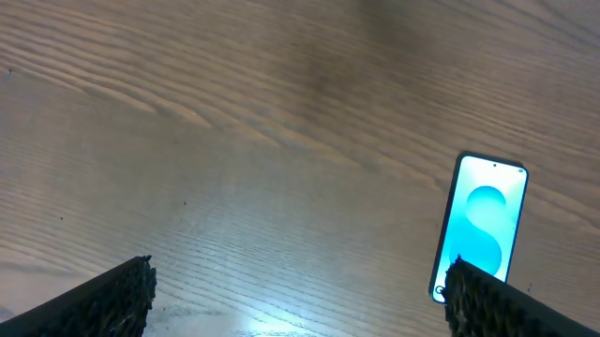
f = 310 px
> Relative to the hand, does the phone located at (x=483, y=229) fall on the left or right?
right
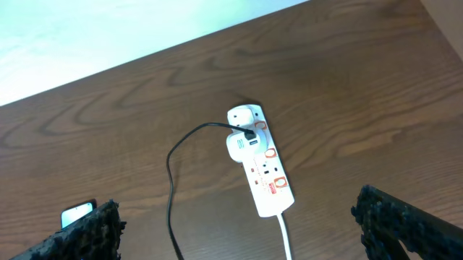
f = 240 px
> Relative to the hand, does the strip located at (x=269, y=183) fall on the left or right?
right
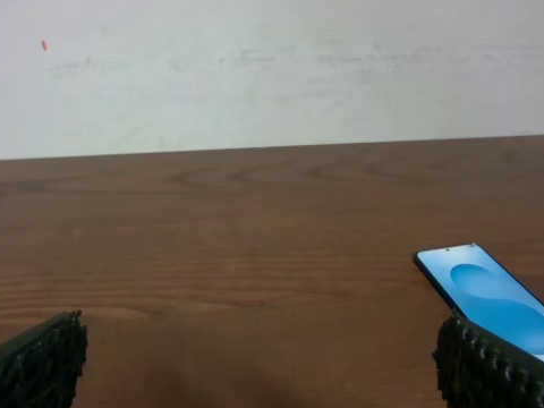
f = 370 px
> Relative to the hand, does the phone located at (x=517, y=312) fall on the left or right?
right
